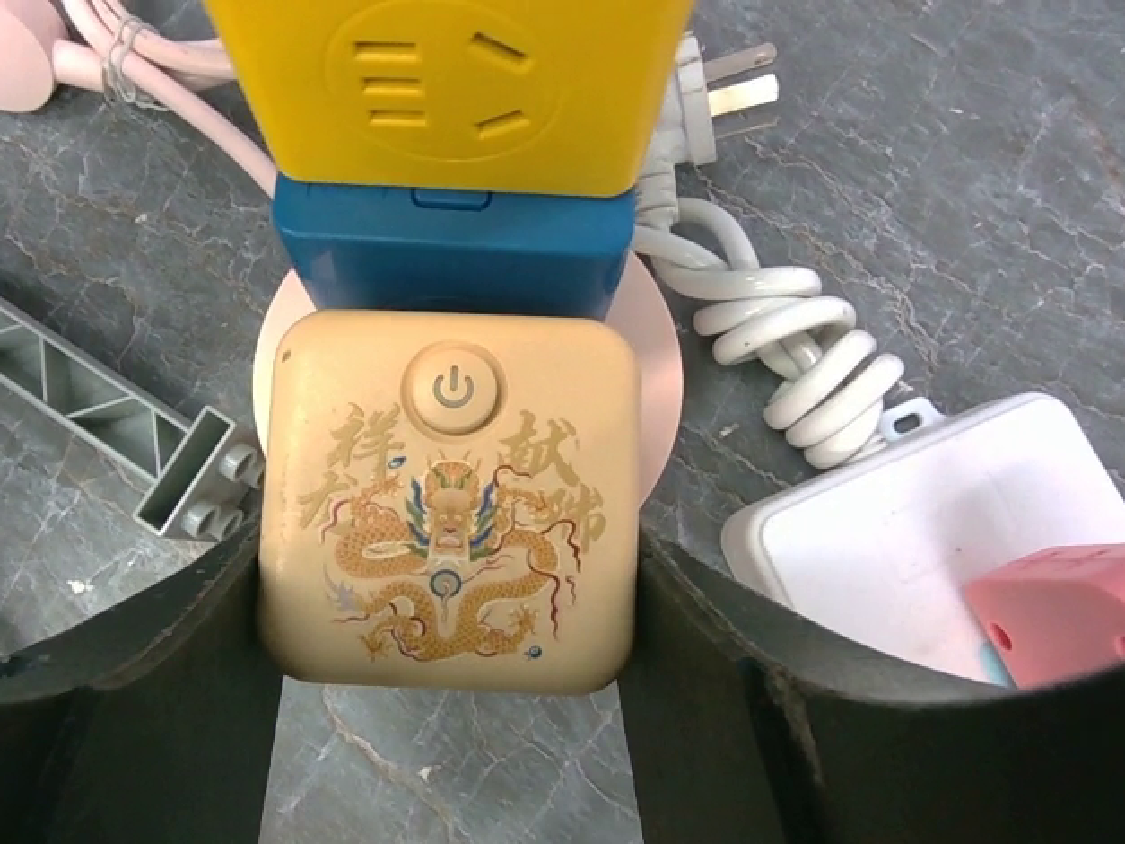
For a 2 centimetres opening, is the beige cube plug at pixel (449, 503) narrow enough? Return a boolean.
false
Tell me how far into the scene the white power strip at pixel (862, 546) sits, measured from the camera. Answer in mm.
167 millimetres
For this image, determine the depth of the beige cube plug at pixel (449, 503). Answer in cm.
11.4 centimetres
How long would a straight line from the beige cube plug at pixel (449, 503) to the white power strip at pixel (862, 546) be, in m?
0.105 metres
